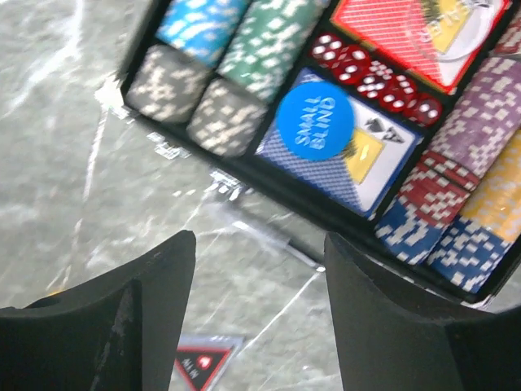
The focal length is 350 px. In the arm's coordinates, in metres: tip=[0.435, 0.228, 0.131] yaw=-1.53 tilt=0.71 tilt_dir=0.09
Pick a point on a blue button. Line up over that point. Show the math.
Blue button: pixel (316, 120)
Spot straight below the gripper: (268, 201)
Gap right in the picture ≈ 0.031 m
Gap up in the picture ≈ 0.052 m
Picture right, in the arm's axes = (cos(yaw), sin(yaw)) = (cos(-1.53), sin(-1.53)) = (0.041, -0.999)
Picture up, in the arm's axes = (-sin(yaw), cos(yaw)) = (0.999, 0.041)
Move = gap right × picture right + gap up × picture up = 0.031 × (0.041, -0.999) + 0.052 × (0.999, 0.041) = (0.053, -0.029) m
New position = tip + move = (0.435, 0.228) + (0.053, -0.029) = (0.488, 0.199) m
Length of the move = √(0.053² + (-0.029)²) = 0.060 m
Already lined up (within 0.02 m)? 0.060 ≥ 0.02, so no
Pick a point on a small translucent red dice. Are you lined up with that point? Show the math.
Small translucent red dice: pixel (328, 46)
Spot straight below the gripper: (268, 201)
Gap right in the picture ≈ 0.038 m
Gap up in the picture ≈ 0.099 m
Picture right, in the arm's axes = (cos(yaw), sin(yaw)) = (cos(-1.53), sin(-1.53)) = (0.041, -0.999)
Picture up, in the arm's axes = (-sin(yaw), cos(yaw)) = (0.999, 0.041)
Move = gap right × picture right + gap up × picture up = 0.038 × (0.041, -0.999) + 0.099 × (0.999, 0.041) = (0.100, -0.034) m
New position = tip + move = (0.435, 0.228) + (0.100, -0.034) = (0.535, 0.194) m
Length of the move = √(0.100² + (-0.034)²) = 0.106 m
Lined up (within 0.02 m)? 0.106 ≥ 0.02, so no
